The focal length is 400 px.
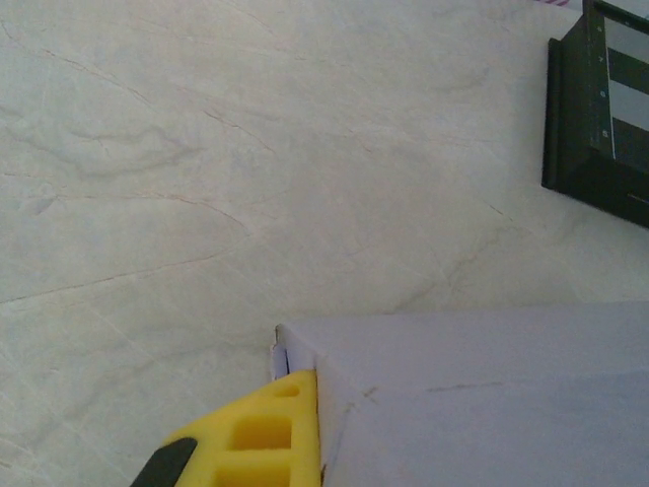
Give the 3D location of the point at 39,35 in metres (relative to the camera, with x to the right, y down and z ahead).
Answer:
(-0.173, -0.130, 0.244)

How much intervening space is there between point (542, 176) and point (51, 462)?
32.0 centimetres

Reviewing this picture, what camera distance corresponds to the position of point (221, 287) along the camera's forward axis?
0.197 metres

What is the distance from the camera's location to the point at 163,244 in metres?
0.201

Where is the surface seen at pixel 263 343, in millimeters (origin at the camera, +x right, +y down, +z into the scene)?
(-26, 47, 190)

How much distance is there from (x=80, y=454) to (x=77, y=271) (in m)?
0.079

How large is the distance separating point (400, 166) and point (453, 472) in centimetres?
22.0

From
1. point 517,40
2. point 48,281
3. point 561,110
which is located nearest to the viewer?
point 48,281

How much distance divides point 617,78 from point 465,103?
104 mm

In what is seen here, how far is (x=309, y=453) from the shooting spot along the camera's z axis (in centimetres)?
6.1

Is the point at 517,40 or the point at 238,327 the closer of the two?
the point at 238,327

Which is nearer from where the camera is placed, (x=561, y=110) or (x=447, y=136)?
(x=447, y=136)

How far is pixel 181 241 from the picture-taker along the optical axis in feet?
0.668

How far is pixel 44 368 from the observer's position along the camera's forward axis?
0.166 metres

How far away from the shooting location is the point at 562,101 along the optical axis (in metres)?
0.305

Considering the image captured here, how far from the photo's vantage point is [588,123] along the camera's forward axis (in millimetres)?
253

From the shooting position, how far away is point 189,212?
212 mm
